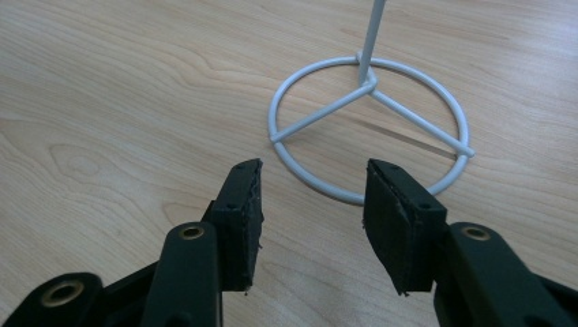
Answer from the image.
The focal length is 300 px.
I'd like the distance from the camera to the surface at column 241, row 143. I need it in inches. That's 7.7 inches.
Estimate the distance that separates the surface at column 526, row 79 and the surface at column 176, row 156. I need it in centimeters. 27.1 centimeters or so.
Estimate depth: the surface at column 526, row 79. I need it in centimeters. About 23.3 centimeters from the camera.
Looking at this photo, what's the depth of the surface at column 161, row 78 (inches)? I'd say 9.3 inches.
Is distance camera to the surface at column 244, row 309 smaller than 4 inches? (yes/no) No.
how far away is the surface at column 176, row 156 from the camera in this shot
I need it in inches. It's about 7.5 inches away.
